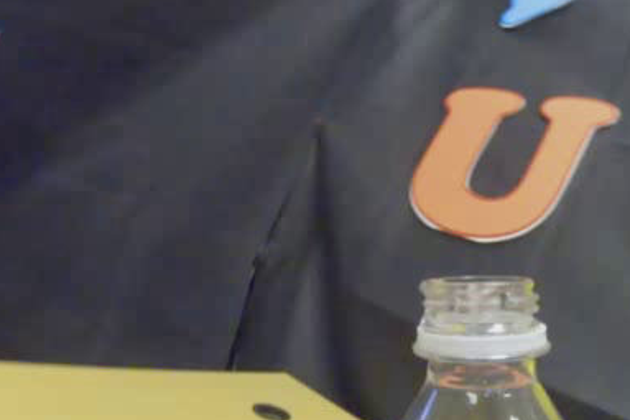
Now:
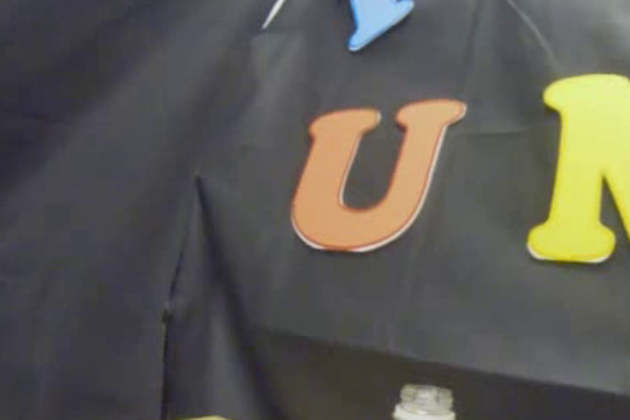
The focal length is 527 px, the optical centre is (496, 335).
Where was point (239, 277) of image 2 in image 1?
[342, 241]
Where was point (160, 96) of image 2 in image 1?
[296, 38]
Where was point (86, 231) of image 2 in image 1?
[190, 162]
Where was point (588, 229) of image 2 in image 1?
out of view
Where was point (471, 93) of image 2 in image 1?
[626, 99]
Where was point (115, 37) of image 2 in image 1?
out of view
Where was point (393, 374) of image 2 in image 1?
hidden
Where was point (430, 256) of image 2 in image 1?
[552, 264]
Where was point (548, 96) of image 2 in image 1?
out of view
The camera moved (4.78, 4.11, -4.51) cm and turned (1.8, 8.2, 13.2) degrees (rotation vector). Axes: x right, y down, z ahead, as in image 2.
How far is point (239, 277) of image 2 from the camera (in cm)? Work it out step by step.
Same point in image 1: (342, 241)
Lens distortion: too large to triangulate
Depth ≈ 90.2 cm
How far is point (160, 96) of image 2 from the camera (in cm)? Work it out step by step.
Same point in image 1: (296, 38)
Lens distortion: too large to triangulate
Depth ≈ 88.4 cm
